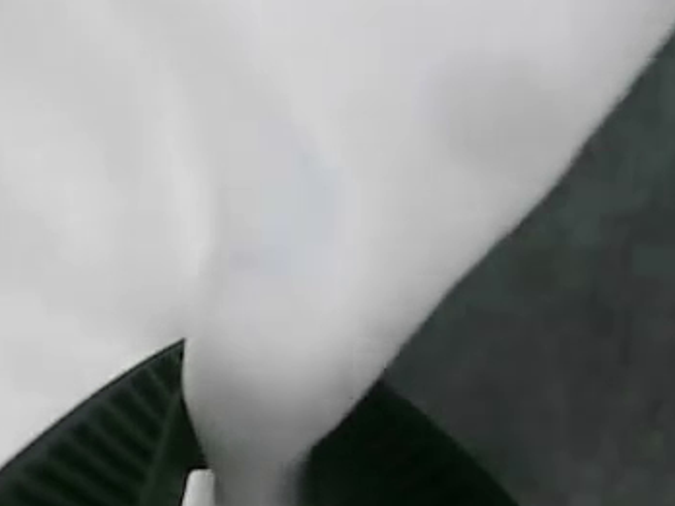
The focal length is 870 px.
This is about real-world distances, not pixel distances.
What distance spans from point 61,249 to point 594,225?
0.089m

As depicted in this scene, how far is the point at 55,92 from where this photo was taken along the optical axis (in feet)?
0.414

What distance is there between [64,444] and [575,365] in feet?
0.319

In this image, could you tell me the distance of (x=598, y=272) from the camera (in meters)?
0.156

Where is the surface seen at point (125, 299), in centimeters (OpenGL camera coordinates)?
(-3.4, -0.7, -13.9)

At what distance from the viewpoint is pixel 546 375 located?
6.41 inches

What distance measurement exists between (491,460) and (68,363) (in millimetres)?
80

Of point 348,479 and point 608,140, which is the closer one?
point 348,479

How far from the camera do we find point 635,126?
14.6 cm

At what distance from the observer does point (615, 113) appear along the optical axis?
5.68 inches

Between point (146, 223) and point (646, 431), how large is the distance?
0.336ft

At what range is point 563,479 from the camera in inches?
6.77

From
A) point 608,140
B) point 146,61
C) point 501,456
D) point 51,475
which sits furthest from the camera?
point 501,456

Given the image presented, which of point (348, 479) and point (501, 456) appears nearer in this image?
point (348, 479)

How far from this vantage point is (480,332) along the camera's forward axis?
158 millimetres

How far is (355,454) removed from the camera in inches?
4.09

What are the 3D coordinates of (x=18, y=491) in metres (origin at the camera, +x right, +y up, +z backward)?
(-0.033, -0.025, -0.092)

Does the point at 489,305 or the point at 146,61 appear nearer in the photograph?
the point at 146,61

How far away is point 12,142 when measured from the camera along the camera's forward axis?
5.08 inches

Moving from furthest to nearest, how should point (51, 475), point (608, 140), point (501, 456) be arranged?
1. point (501, 456)
2. point (608, 140)
3. point (51, 475)

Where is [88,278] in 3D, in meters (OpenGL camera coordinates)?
(-0.040, -0.004, -0.138)
